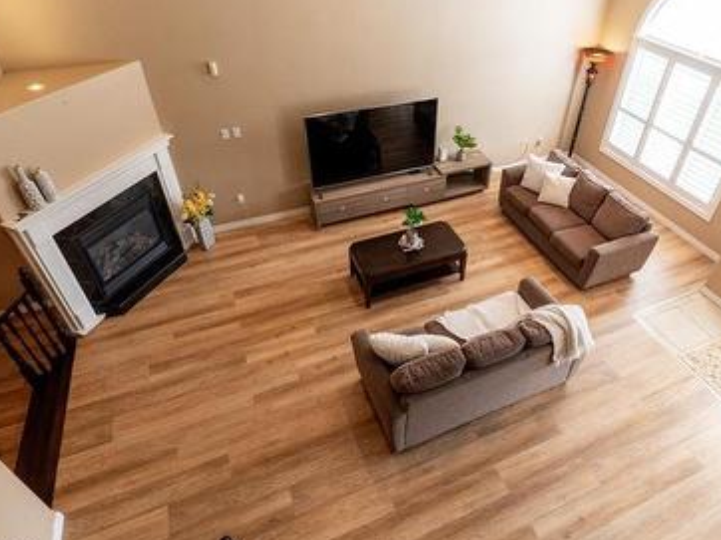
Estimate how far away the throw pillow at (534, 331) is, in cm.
326.6
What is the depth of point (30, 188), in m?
3.494
